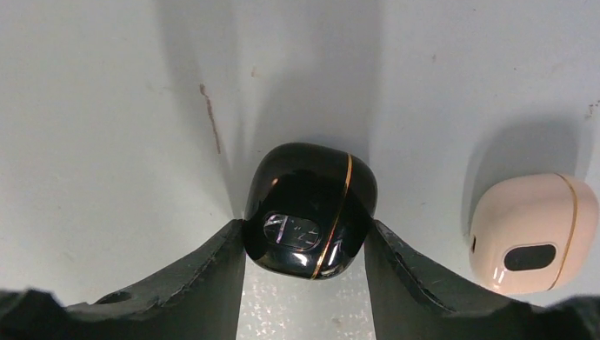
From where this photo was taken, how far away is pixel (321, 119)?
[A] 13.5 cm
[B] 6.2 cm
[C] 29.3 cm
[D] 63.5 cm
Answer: [A]
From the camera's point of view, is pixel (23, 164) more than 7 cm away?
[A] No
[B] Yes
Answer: [B]
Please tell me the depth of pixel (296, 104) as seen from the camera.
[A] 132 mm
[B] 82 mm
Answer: [A]
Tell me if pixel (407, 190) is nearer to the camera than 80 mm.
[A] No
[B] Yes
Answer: [A]
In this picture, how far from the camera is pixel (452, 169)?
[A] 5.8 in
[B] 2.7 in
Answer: [A]
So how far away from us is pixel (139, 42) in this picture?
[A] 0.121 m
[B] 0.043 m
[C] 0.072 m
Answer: [A]
